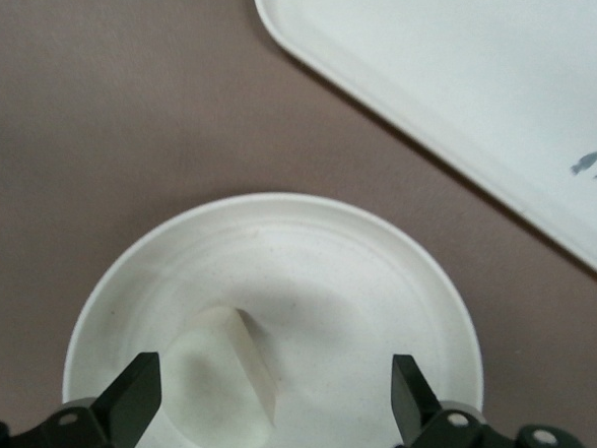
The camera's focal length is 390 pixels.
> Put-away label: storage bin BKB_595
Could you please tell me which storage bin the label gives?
BKB_595
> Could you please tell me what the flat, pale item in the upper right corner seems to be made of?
It looks like smooth, hard plastic or a similar material.
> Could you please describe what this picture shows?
A pale, rounded object rests on a round white plate on a brown surface, with a white tray at the upper right and two black gripper fingers at the bottom edge.
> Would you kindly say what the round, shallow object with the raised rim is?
A white plate
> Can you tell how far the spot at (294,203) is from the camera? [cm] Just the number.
18.4
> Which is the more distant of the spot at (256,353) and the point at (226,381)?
spot at (256,353)
